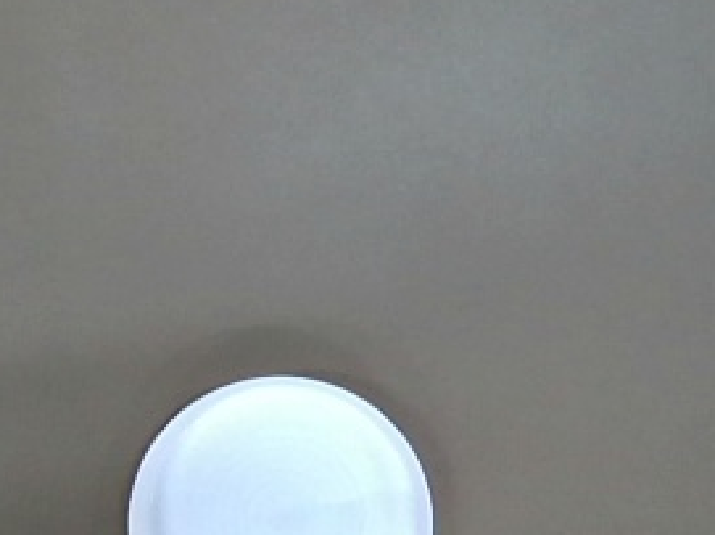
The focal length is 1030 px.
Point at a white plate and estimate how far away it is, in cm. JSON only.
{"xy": [275, 480], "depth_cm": 63.1}
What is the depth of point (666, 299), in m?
0.630
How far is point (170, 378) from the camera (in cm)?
63.0
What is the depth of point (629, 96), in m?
0.618
